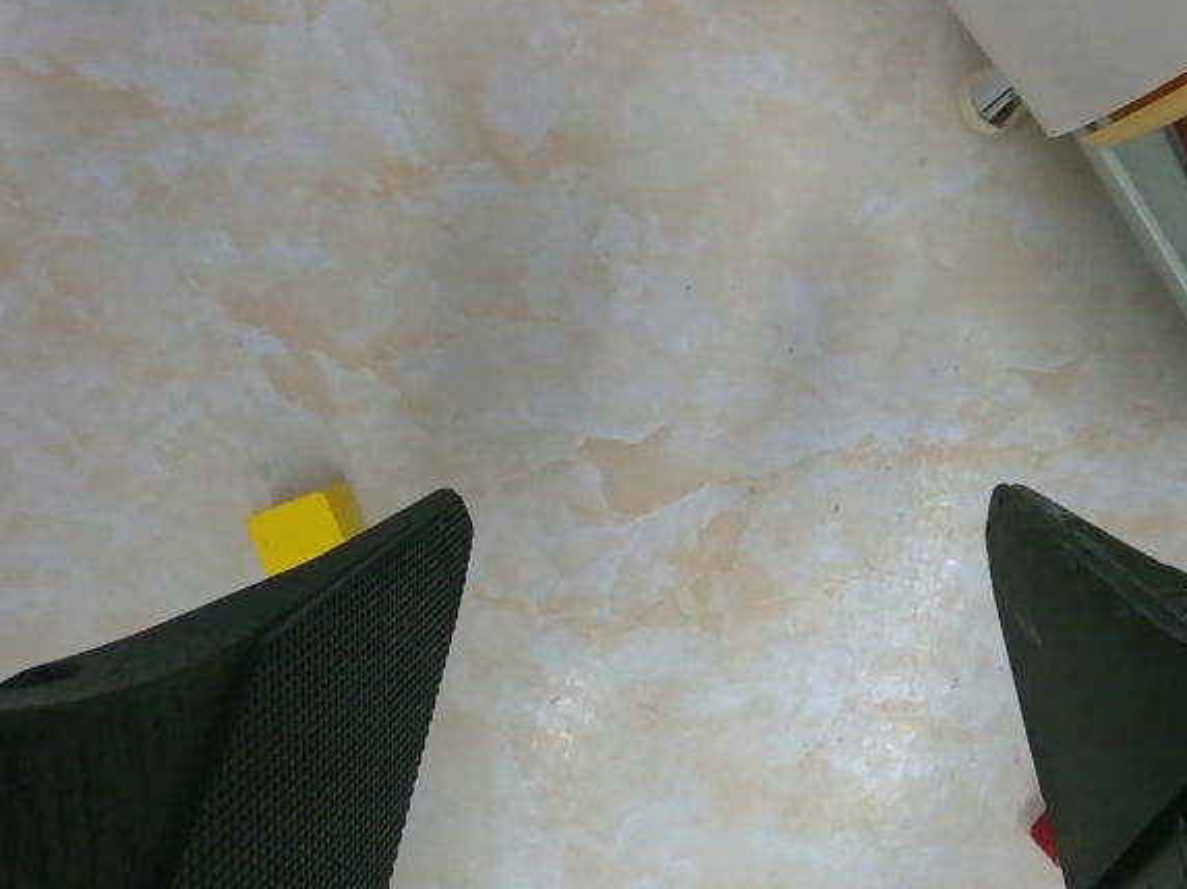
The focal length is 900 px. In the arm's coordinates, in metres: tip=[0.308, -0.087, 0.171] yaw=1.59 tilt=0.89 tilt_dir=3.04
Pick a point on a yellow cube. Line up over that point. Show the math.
Yellow cube: at (301, 527)
Where the gripper would land: (663, 454)
Error right in the image ≈ -0.110 m
Error up in the image ≈ -0.020 m
Image right, in the arm's axes = (cos(yaw), sin(yaw)) = (cos(1.59), sin(1.59)) = (-0.019, 1.000)
Image up, in the arm's axes = (-sin(yaw), cos(yaw)) = (-1.000, -0.019)
Move = error right × image right + error up × image up = -0.110 × (-0.019, 1.000) + (-0.020) × (-1.000, -0.019) = (0.022, -0.110) m
New position = tip + move = (0.308, -0.087) + (0.022, -0.110) = (0.330, -0.197) m
Length of the move = √(0.022² + (-0.110)²) = 0.112 m
Lined up before the move (within 0.02 m)? 0.112 ≥ 0.02, so no
